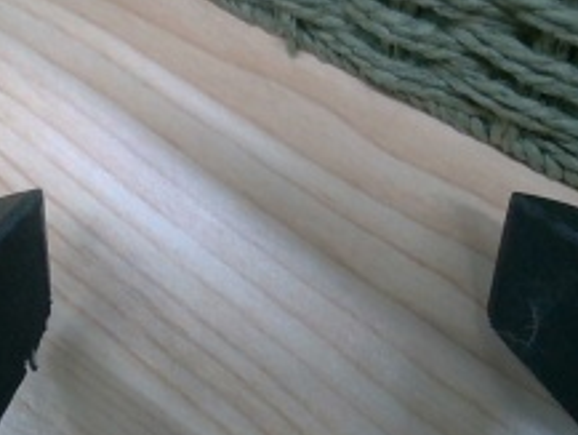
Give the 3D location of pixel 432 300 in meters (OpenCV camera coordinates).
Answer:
(0.026, 0.015, 0.111)

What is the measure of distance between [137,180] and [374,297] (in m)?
0.053

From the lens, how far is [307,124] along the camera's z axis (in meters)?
0.129

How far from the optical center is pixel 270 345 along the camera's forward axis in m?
0.105

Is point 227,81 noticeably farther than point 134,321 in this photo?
Yes

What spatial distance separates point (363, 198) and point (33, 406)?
0.073 metres

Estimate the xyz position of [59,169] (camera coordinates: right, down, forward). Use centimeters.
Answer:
(-4.9, -1.0, 11.8)

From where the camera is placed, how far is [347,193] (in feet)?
0.396

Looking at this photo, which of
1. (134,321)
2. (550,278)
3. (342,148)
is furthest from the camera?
(342,148)

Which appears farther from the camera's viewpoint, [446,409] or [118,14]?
[118,14]

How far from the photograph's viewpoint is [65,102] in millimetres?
127

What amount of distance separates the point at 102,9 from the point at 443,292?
0.346ft

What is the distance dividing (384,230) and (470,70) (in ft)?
0.115

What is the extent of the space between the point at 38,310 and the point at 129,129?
5.5 cm

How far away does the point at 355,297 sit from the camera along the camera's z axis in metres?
0.110

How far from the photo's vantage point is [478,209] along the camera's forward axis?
0.121 metres

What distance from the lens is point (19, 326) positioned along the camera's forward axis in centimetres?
7.5

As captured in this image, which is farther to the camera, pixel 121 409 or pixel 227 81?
pixel 227 81

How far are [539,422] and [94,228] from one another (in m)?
0.086

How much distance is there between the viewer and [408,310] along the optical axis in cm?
11.0

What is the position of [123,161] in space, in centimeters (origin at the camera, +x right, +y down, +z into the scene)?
(-3.5, -1.2, 12.1)

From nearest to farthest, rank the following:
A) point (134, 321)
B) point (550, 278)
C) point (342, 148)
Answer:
point (550, 278), point (134, 321), point (342, 148)

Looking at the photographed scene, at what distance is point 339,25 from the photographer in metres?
0.127
